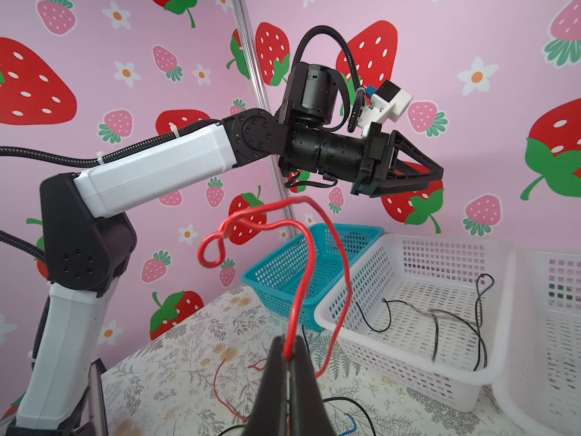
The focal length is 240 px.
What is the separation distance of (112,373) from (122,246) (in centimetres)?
48.3

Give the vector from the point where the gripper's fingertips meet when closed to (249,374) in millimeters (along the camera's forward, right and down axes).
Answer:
(397, -80, 243)

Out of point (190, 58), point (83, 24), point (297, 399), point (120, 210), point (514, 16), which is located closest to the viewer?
point (297, 399)

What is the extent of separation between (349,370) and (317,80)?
0.448m

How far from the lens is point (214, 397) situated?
1.528ft

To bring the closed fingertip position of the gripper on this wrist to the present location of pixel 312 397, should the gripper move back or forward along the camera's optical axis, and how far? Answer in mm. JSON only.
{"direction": "back", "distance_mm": 30}

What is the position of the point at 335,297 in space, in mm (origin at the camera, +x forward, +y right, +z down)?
(482, 88, 144)

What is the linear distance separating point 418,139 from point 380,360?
0.471 metres

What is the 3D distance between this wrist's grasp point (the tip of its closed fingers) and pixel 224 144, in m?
0.245

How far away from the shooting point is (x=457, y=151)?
543 millimetres

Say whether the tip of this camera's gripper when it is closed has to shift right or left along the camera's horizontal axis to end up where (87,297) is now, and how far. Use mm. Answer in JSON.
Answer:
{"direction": "left", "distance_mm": 236}

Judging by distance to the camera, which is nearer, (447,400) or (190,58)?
(447,400)

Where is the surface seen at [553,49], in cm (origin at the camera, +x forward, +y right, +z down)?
(39.6, 43.2, -26.0)

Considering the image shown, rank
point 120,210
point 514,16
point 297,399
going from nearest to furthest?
point 297,399 < point 120,210 < point 514,16

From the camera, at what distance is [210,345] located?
1.958 ft

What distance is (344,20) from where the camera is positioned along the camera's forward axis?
0.619 meters

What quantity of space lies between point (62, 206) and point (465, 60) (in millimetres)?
689

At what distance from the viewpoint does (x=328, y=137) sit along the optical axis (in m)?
0.320

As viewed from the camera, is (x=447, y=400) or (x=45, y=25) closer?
(x=447, y=400)

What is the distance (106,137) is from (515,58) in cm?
90.7

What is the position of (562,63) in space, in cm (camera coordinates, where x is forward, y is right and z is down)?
(39.4, 44.4, -23.7)

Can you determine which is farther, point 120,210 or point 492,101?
point 492,101

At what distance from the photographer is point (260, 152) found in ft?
0.992

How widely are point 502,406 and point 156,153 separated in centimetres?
43.5

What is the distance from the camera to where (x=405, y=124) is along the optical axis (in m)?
0.602

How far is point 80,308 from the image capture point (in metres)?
0.288

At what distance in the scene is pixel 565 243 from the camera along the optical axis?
0.463 m
